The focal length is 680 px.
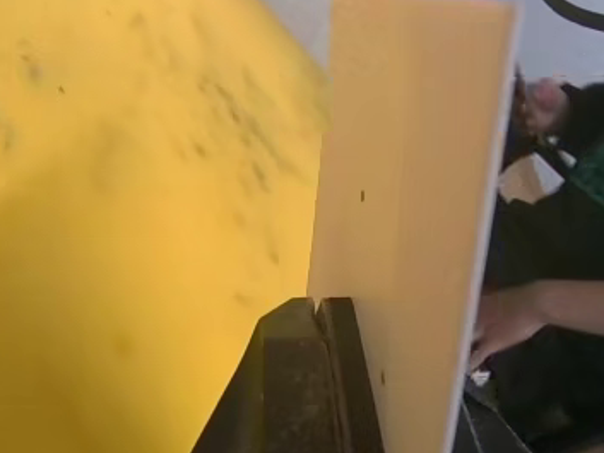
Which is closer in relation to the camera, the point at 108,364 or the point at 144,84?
the point at 108,364

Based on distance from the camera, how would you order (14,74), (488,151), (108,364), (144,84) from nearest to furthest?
(488,151), (108,364), (14,74), (144,84)

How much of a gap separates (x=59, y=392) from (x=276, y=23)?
0.921ft

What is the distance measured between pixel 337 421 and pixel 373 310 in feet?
0.039

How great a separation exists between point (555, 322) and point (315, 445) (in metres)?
0.949

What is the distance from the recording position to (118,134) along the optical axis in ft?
0.677

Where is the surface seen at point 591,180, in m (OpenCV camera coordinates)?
(0.497, -0.078, 1.179)

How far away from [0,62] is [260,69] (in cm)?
15.2

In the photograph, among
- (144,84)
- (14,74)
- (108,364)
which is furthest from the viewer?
(144,84)

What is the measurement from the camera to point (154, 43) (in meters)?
0.257

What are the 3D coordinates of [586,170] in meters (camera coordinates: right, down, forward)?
(0.492, -0.096, 1.188)

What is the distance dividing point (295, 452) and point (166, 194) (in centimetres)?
15.3

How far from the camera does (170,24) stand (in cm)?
27.4

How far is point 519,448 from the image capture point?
2.66 inches

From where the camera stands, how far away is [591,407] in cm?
99.9

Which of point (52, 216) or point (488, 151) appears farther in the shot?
point (52, 216)

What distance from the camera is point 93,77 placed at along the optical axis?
21.3 cm

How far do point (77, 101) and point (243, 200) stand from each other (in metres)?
0.067

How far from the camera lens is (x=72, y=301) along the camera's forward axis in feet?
0.503

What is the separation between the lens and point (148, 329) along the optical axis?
0.167 m

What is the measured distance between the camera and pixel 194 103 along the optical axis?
253 millimetres

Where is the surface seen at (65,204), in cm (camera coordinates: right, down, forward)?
(-6.0, -0.6, 17.1)
